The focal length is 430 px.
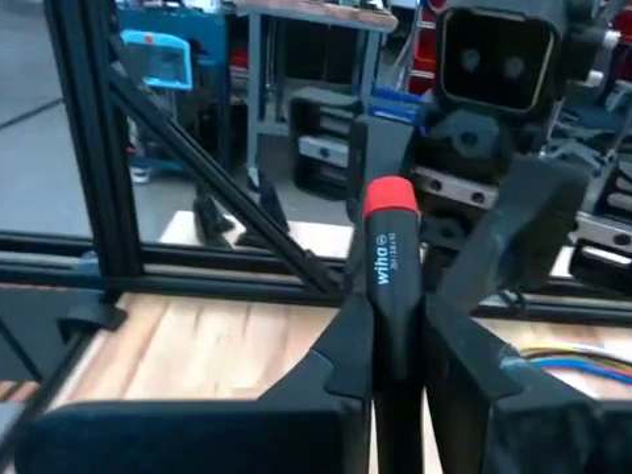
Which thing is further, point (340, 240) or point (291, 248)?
point (340, 240)

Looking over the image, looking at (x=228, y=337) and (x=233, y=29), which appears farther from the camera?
(x=233, y=29)

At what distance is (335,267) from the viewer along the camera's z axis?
20.62 inches

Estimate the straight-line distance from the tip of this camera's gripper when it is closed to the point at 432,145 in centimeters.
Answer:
11.2

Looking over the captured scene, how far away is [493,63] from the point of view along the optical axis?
172mm

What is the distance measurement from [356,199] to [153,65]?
2317mm

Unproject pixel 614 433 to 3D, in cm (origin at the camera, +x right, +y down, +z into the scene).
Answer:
(2.6, 1.7, 3.4)

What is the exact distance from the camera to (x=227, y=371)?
40.5 centimetres

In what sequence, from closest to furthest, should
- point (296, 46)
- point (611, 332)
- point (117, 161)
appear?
1. point (117, 161)
2. point (611, 332)
3. point (296, 46)

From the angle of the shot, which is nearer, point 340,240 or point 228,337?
point 228,337

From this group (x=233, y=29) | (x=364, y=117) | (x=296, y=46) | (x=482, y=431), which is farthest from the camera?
(x=296, y=46)

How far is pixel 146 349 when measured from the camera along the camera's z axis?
0.42 meters

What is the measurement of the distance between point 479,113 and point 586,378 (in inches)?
14.83

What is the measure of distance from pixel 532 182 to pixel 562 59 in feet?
0.17

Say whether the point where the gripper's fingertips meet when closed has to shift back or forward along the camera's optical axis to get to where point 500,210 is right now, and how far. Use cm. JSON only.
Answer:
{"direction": "forward", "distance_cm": 4.7}

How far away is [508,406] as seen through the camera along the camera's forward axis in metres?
0.06

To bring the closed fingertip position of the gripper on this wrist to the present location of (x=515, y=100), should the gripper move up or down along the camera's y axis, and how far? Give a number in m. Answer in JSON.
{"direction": "up", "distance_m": 0.078}

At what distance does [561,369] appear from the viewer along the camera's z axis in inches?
16.94

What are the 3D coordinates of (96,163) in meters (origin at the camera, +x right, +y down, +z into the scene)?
(-0.201, -0.067, 0.408)

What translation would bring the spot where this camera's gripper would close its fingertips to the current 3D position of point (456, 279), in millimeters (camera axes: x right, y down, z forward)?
(26, -5, 29)

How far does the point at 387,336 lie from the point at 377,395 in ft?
0.04

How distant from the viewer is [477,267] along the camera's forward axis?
0.458ft

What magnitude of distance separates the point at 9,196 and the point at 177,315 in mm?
2137

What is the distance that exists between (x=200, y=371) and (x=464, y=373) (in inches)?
14.74

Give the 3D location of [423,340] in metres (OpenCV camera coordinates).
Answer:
(0.023, 0.022, 0.090)

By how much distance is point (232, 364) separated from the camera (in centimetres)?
41.3

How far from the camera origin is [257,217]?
434 mm
